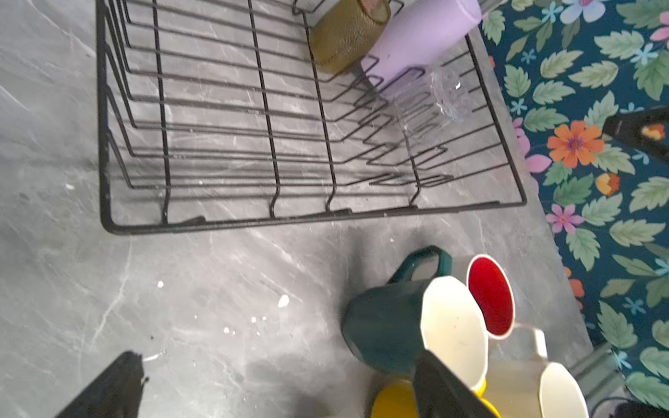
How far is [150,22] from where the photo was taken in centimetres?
29.6

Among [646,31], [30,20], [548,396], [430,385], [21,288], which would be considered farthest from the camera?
[646,31]

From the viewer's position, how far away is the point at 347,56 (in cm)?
38.3

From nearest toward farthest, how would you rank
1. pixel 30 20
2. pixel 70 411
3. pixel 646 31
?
1. pixel 70 411
2. pixel 30 20
3. pixel 646 31

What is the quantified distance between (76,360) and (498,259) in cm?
58.1

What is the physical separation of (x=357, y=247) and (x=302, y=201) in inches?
3.47

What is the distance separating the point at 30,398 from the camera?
0.623 feet

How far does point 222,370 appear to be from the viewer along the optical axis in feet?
0.896

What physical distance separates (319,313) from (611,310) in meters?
0.665

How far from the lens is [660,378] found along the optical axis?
2.270 ft

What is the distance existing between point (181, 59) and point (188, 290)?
22.1 cm

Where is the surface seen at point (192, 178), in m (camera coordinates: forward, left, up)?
(0.291, 0.139, 0.027)

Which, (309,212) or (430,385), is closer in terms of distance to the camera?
(430,385)

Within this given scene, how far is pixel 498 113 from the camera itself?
73.2cm

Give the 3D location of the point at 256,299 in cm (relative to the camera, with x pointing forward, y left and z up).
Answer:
(30.6, 7.8, -8.1)

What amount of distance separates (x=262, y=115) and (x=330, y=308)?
215 mm

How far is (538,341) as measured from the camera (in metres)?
0.392

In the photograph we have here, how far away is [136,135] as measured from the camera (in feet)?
0.872

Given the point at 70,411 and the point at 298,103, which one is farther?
the point at 298,103

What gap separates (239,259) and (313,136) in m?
0.173

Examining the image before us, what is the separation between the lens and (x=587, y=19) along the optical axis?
2.333ft

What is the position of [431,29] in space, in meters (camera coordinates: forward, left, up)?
(0.385, -0.108, 0.196)

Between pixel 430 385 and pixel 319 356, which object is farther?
pixel 319 356
